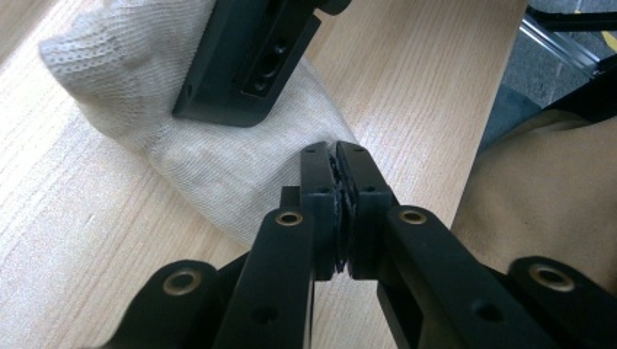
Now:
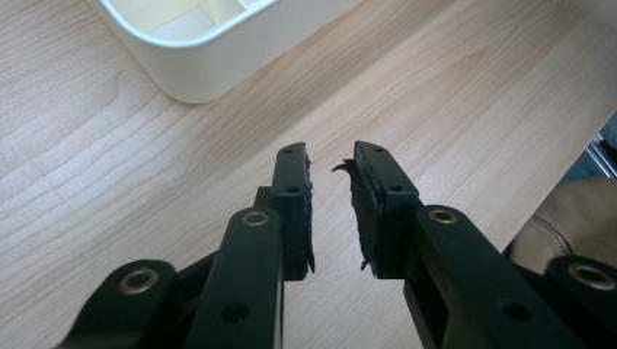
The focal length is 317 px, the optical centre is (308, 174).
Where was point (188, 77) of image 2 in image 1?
out of view
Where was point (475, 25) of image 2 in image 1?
out of view
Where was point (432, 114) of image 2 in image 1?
[133, 222]
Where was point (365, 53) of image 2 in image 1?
out of view
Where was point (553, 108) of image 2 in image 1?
[408, 74]
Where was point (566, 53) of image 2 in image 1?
out of view
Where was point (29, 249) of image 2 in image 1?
out of view
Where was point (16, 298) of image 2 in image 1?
out of view
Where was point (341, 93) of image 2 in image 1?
out of view
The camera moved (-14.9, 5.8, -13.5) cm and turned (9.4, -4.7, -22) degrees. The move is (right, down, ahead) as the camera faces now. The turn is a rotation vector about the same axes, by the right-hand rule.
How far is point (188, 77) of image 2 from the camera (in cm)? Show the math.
Same point in image 1: out of view, so can't triangulate
Depth by eye ≈ 15.6 cm
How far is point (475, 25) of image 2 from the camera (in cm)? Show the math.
Same point in image 1: out of view, so can't triangulate
Depth by eye ≈ 26.8 cm
